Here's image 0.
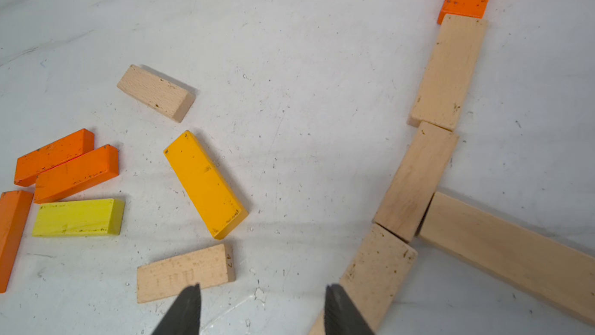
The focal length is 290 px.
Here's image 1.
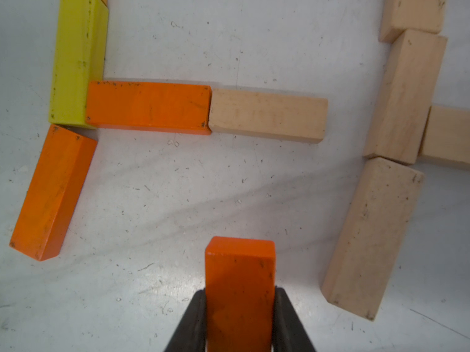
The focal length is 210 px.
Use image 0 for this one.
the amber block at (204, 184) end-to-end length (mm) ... 91
